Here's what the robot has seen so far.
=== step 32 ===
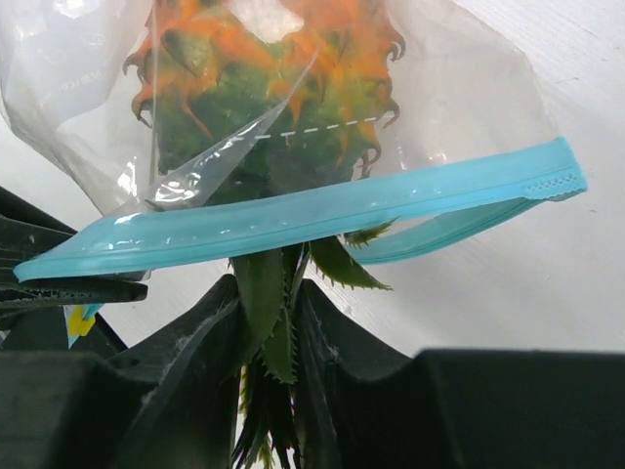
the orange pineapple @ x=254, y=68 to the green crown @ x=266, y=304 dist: 67 mm
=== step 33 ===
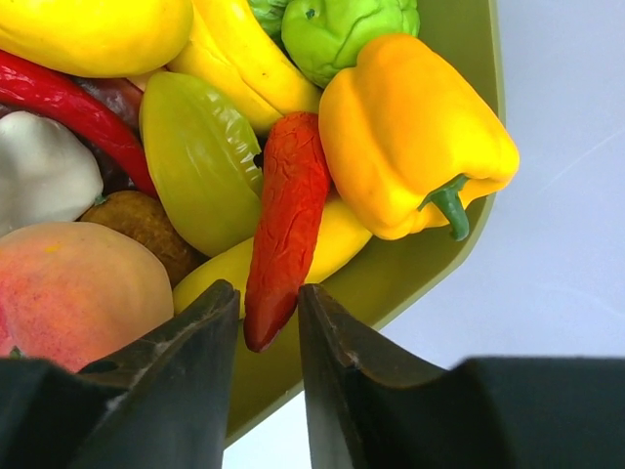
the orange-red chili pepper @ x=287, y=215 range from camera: 170 mm
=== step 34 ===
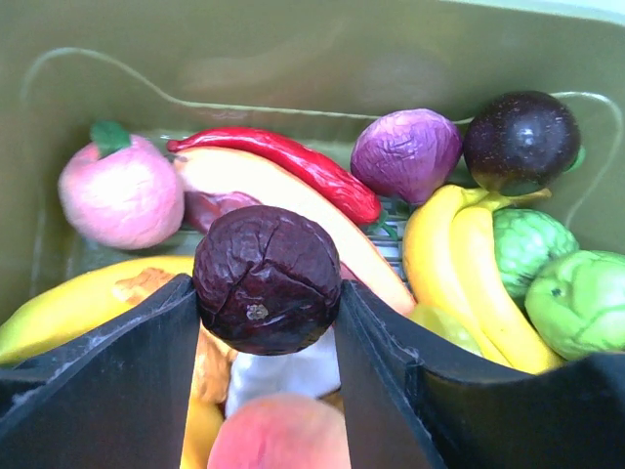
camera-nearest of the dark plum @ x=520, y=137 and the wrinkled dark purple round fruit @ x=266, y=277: the wrinkled dark purple round fruit
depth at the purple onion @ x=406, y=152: 276 mm
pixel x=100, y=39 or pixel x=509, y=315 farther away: pixel x=509, y=315
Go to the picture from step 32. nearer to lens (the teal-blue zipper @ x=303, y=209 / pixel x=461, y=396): pixel x=461, y=396
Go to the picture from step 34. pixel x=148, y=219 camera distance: 240 mm
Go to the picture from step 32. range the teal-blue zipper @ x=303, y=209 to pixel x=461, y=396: 71 mm
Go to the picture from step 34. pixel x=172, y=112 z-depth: 286 mm
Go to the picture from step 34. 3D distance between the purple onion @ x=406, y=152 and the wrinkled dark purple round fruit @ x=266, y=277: 188 mm
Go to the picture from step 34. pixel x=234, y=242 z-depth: 118 mm
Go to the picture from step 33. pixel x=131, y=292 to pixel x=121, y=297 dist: 5 mm
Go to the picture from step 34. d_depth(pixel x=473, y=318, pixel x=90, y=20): 69 mm
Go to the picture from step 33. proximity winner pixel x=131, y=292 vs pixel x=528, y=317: pixel x=131, y=292
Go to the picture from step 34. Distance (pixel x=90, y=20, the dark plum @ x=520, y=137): 244 mm
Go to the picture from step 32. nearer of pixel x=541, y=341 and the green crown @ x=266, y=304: the green crown @ x=266, y=304
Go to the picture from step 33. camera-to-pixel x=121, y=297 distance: 134 mm
